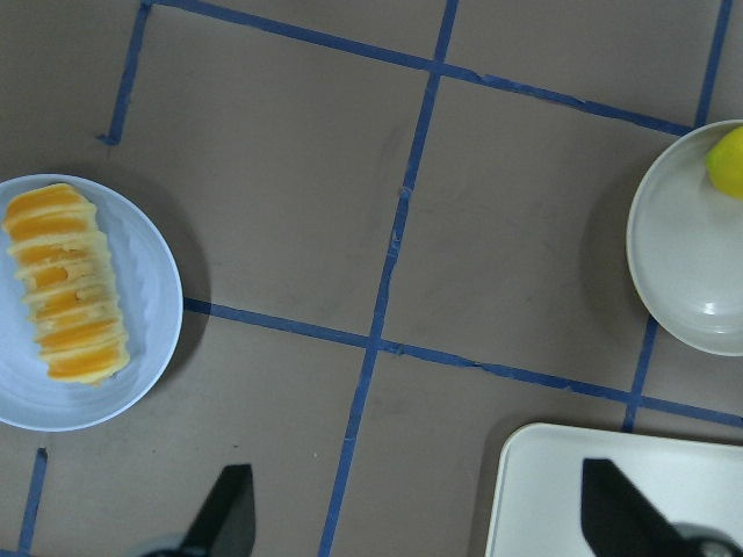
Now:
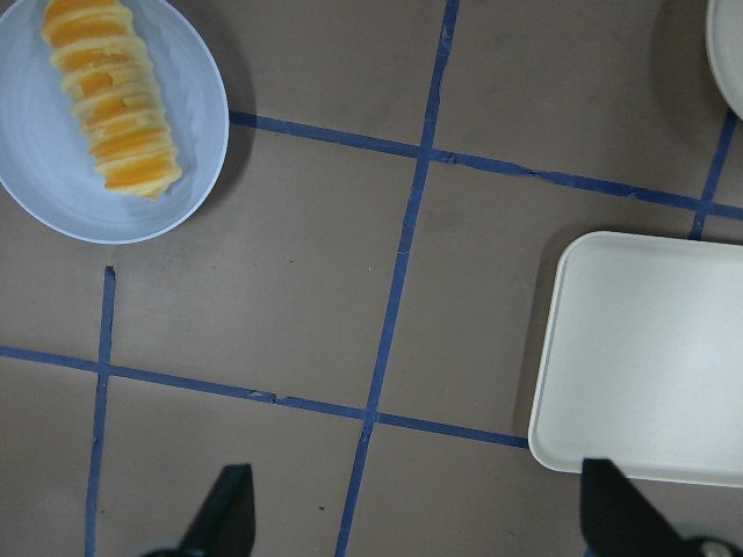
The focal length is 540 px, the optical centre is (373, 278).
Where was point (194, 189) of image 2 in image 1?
[141, 374]
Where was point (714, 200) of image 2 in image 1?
[643, 393]
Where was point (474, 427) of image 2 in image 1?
out of view
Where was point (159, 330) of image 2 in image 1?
[89, 517]
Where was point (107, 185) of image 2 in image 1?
[50, 372]
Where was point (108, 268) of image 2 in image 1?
[40, 451]
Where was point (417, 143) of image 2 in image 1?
[366, 334]
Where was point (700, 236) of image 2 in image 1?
[632, 427]
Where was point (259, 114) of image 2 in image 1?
[213, 302]
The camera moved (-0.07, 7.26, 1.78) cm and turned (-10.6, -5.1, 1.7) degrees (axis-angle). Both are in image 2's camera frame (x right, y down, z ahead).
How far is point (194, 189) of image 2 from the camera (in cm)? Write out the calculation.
In image 1: (141, 374)
Lens distortion: small
With the camera's turn undone = (141, 374) rotated by (10.6, 5.1, -1.7) degrees = (201, 277)
Disparity in y = 277 − 189 = 88 px
Pixels from centre = 277 − 278 = -1 px
Depth = (focal length × move down − pixels from centre × move ahead) ÷ disparity = (540 × 7.26 − (-1) × 1.78) ÷ 88 = (3920.4 − (-1.78)) ÷ 88 = 3922.18 ÷ 88 = 44.6 cm
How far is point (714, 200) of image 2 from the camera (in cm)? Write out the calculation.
In image 1: (643, 393)
Lens distortion: small
With the camera's turn undone = (643, 393) rotated by (10.6, 5.1, -1.7) degrees = (701, 286)
Disparity in y = 286 − 200 = 86 px
Pixels from centre = 286 − 278 = 8 px
Depth = (focal length × move down − pixels from centre × move ahead) ÷ disparity = (540 × 7.26 − 8 × 1.78) ÷ 86 = (3920.4 − 14.24) ÷ 86 = 3906.16 ÷ 86 = 45.4 cm
